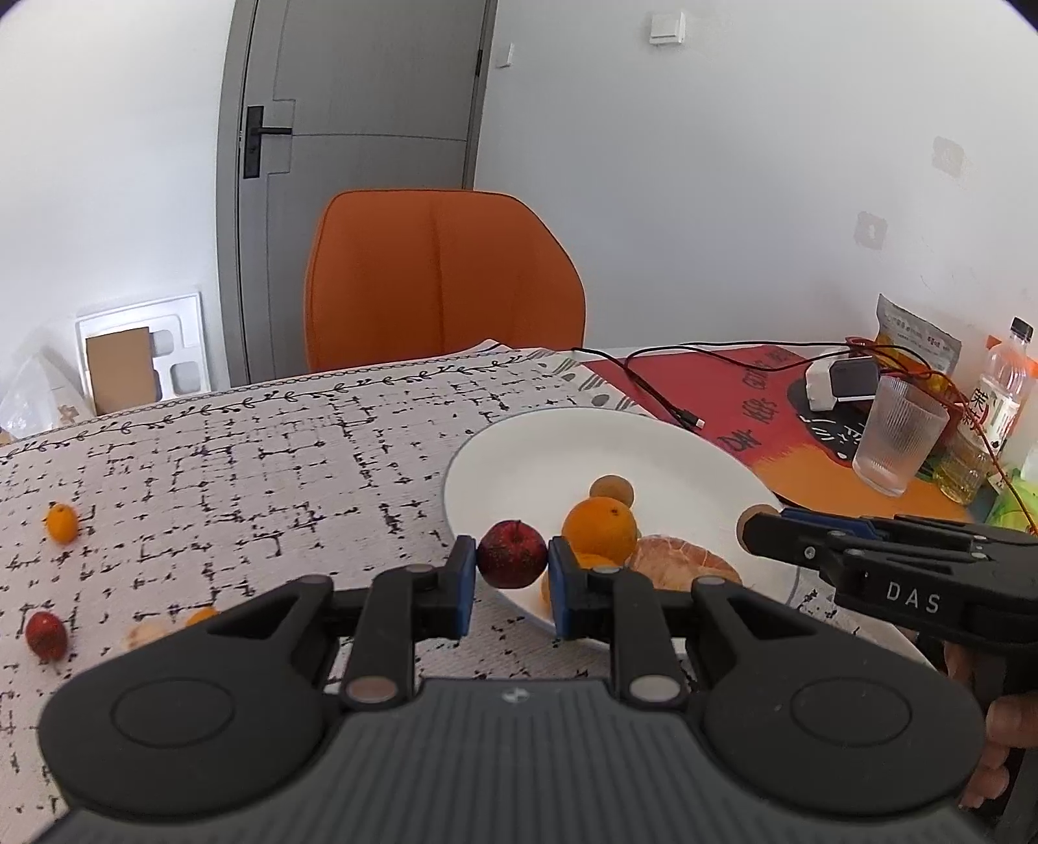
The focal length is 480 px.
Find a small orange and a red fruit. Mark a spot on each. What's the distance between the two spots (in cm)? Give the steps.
Small orange: at (600, 526), depth ≈ 24.1 cm
Red fruit: at (513, 552), depth ≈ 13.7 cm
Gap in the image plane ≈ 4.6 cm
Depth gap = 24.1 − 13.7 = 10.4 cm
Straight-line distance = √(gap in the image plane² + depth gap²) = √(4.6² + 10.4²) = 11.4 cm
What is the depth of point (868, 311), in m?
0.611
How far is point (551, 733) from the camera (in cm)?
5.1
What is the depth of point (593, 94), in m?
0.997
